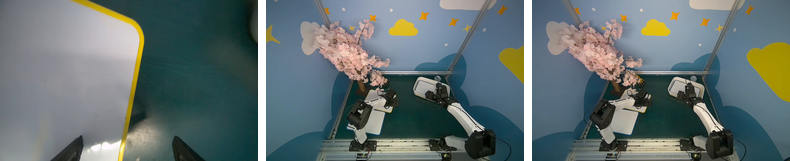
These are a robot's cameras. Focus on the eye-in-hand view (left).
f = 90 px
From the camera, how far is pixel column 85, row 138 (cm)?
10.1 cm.
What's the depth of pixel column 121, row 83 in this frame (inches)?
4.2 in.
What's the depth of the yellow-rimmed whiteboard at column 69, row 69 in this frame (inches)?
3.6 in.
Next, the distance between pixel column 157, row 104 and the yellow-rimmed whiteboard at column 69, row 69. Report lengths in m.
0.110 m.
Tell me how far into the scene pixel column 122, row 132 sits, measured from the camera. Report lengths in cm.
11.1 cm.
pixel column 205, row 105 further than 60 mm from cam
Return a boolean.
True
